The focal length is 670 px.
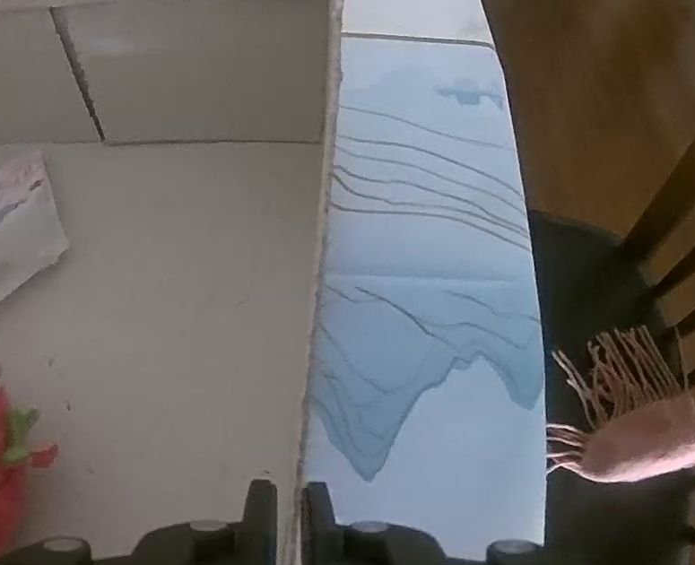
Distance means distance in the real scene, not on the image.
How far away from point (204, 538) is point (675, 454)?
458 millimetres

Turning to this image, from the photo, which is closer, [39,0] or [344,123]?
[39,0]

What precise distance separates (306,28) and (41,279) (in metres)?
0.14

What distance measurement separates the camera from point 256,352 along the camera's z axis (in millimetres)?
234

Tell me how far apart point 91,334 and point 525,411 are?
163 millimetres

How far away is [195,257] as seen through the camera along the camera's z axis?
25.2 cm

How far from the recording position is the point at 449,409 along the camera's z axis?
0.24 meters

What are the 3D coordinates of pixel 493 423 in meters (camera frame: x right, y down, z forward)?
(0.054, 0.050, 0.235)

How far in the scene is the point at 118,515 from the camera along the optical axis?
20.3 cm

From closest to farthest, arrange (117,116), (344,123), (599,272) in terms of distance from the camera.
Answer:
(117,116), (344,123), (599,272)

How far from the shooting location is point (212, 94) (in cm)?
25.3

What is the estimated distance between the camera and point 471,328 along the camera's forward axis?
25.3 cm

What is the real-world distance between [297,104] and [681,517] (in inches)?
19.81

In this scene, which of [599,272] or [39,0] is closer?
[39,0]

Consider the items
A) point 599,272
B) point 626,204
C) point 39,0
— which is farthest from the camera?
point 626,204

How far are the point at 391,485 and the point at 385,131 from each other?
15.7 centimetres

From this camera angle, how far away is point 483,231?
27.4 centimetres

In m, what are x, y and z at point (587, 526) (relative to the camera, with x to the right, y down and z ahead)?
(0.207, 0.202, 0.513)

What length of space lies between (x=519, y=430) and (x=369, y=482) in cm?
5.9

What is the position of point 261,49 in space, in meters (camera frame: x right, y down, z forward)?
(-0.030, -0.086, 0.234)

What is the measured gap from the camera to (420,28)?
1.098ft

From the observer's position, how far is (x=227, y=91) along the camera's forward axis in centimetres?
25.3

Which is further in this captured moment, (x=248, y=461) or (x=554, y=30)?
(x=554, y=30)
